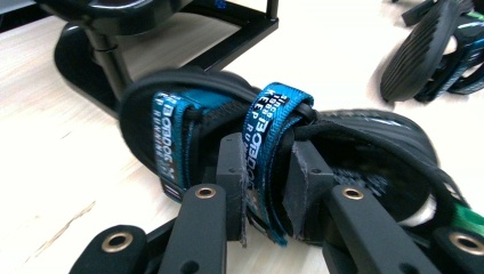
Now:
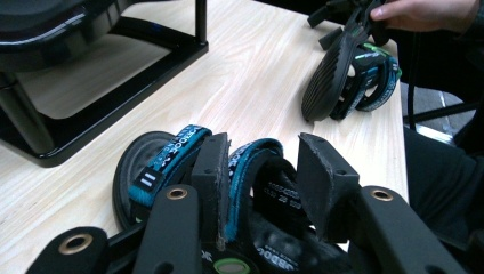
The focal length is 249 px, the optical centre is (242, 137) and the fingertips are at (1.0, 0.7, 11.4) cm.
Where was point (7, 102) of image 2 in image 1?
[107, 64]
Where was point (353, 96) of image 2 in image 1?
[449, 73]
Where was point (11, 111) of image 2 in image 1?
[110, 73]
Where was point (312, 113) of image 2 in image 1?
[394, 92]
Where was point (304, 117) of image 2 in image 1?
[382, 96]
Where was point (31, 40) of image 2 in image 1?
[131, 5]
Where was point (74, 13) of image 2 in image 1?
out of view
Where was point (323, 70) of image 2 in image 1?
[413, 43]
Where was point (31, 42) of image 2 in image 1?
[130, 7]
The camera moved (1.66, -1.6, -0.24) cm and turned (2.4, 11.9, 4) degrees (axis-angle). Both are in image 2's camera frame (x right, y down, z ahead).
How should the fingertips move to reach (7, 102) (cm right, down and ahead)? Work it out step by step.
In image 1: (107, 64)
Lens distortion: small
Corrected for the turn = (107, 64) rotated by (-2.4, -11.9, -4) degrees = (27, 78)
Parallax in y = 78 - 102 = -24 px
Pixels from centre = 78 - 137 = -59 px
Depth = (focal length * move down - pixels from centre * move ahead) / parallax = (249 * (-1.6) - (-59) * (-0.24)) / (-24) = (-398.4 - 14.16) / (-24) = -412.56 / (-24) = 17.2 cm
Right of the camera: about -16.4 cm
Down from the camera: about -2.5 cm
From the fingertips = (right, down, depth) - fingertips = (-16.4, -2.5, 17.2) - (1.0, 0.7, 11.4) = (-17.4, -3.2, 5.8) cm
Between the fingers? no
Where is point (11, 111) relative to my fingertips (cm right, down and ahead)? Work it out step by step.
In image 1: (110, 73)
Lens distortion: small
Corrected for the turn = (110, 73) rotated by (-2.4, -11.9, -4) degrees = (32, 88)
Parallax in y = 88 - 111 = -23 px
Pixels from centre = 88 - 137 = -49 px
Depth = (focal length * move down - pixels from centre * move ahead) / parallax = (249 * (-1.6) - (-49) * (-0.24)) / (-23) = (-398.4 - 11.76) / (-23) = -410.16 / (-23) = 17.8 cm
Right of the camera: about -16.7 cm
Down from the camera: about -1.9 cm
From the fingertips = (right, down, depth) - fingertips = (-16.7, -1.9, 17.8) - (1.0, 0.7, 11.4) = (-17.7, -2.6, 6.4) cm
Between the fingers? no
